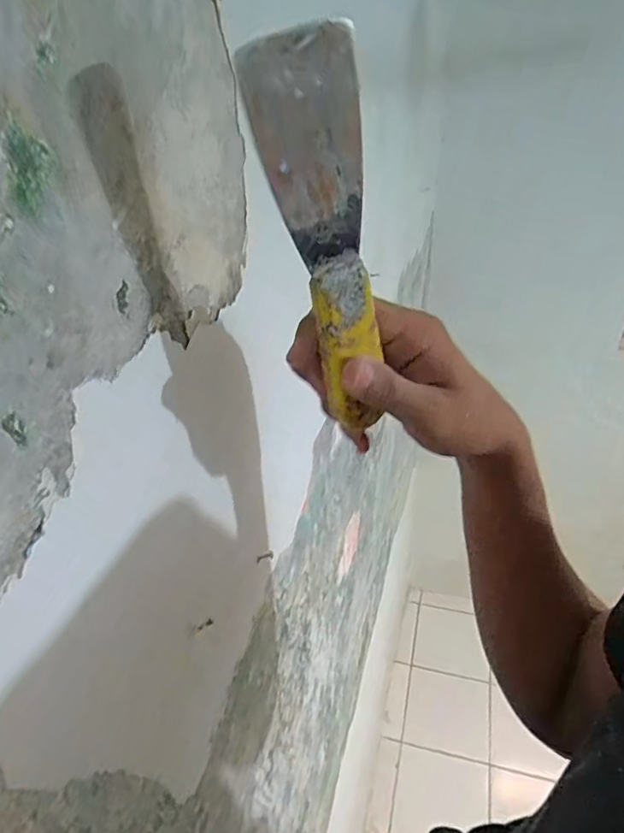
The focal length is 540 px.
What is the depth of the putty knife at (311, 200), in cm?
24.5
